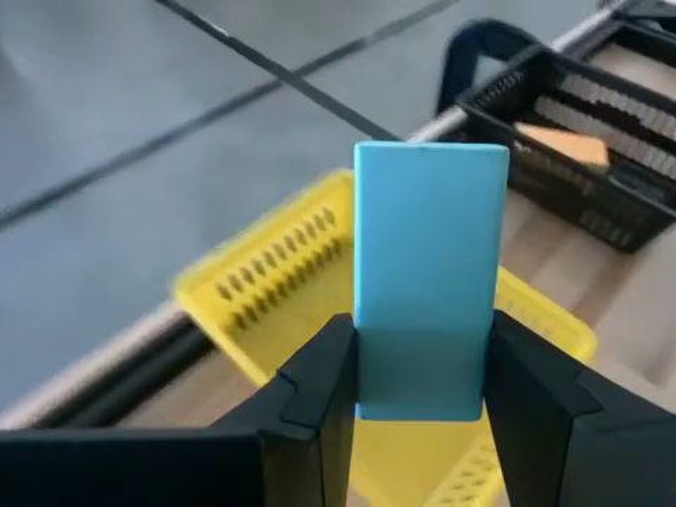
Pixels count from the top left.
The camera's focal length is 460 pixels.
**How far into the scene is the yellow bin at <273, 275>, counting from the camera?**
24.6 cm

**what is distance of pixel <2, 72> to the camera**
207.1 cm

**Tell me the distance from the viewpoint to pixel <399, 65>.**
199.3 cm

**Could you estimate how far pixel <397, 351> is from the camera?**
9.3 cm

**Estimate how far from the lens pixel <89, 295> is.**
131.6 cm

